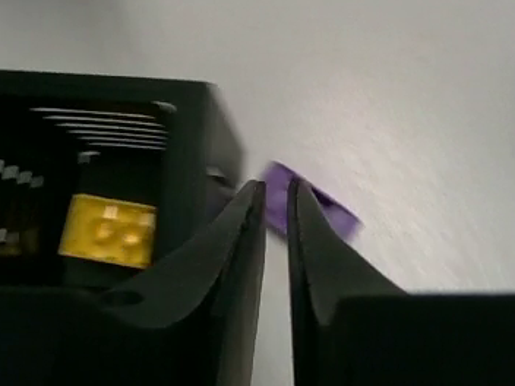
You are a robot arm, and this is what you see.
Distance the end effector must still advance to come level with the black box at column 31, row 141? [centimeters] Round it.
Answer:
About 8 centimeters.
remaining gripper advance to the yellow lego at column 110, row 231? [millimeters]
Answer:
About 60 millimeters.
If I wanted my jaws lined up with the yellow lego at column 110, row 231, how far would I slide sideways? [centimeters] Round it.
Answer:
Left: 9 centimeters.
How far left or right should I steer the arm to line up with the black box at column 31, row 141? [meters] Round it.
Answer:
Left: 0.12 meters.
